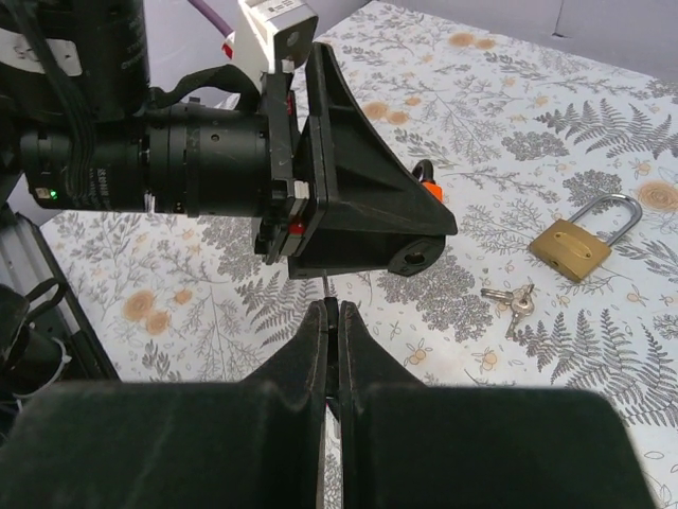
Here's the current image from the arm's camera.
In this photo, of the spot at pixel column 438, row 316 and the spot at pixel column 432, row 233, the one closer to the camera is the spot at pixel column 432, row 233.
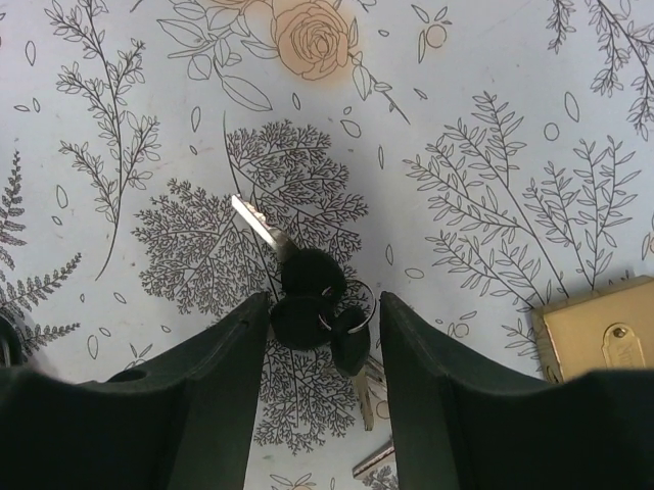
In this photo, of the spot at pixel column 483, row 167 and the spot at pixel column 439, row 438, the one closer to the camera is the spot at pixel column 439, row 438.
